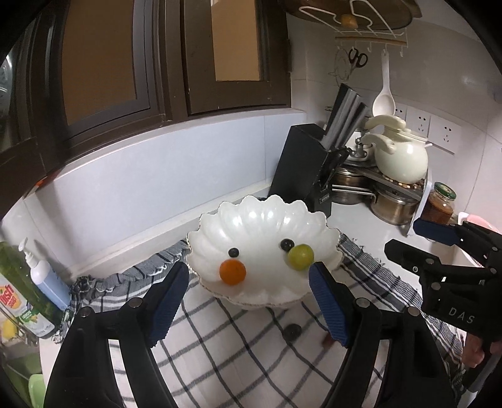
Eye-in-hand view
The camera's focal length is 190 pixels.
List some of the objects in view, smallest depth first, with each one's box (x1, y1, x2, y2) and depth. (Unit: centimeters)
- checkered tablecloth: [75, 234, 462, 408], 22.8 cm
- dark blueberry: [283, 324, 302, 343], 23.4 cm
- orange fruit: [219, 259, 246, 286], 31.0 cm
- white ceramic teapot: [361, 115, 428, 184], 32.1 cm
- green fruit: [287, 244, 314, 271], 32.2 cm
- white spoon: [372, 49, 395, 116], 35.9 cm
- dark blueberry: [280, 239, 295, 252], 37.5 cm
- dark blueberry: [228, 248, 239, 258], 37.6 cm
- black knife block: [269, 124, 336, 217], 39.6 cm
- stainless steel pot: [370, 184, 419, 225], 41.5 cm
- white scalloped bowl: [186, 195, 343, 309], 43.9 cm
- stainless steel pot: [331, 167, 374, 205], 47.6 cm

